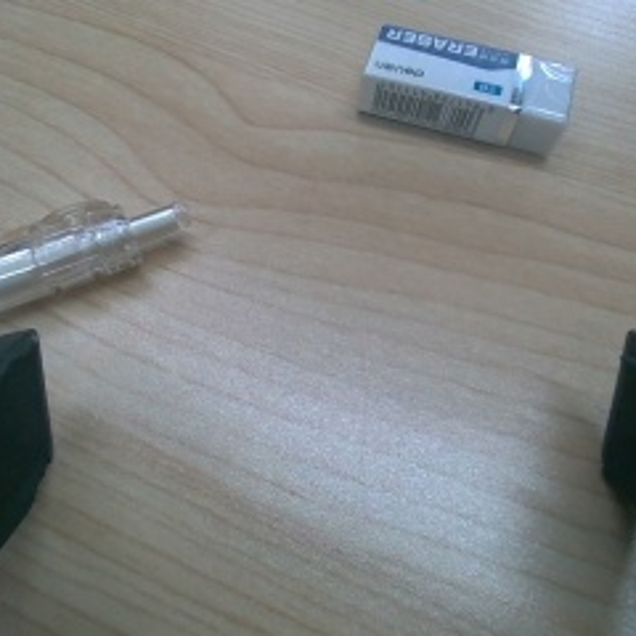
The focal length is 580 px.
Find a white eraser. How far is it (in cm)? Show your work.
Pixel: (483, 94)
Edge pixels: (367, 67), (569, 112)
Span in the image = sqrt((569 - 367)**2 + (112 - 67)**2) = 207 px
Physical span ~ 4.3 cm
Depth = focal length * physical span / span in the image = 580 * 4.3 / 207 = 12.0 cm
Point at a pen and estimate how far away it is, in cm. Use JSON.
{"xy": [83, 245], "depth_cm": 10.5}
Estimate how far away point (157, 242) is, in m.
0.110
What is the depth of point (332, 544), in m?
0.092
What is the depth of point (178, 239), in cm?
11.7
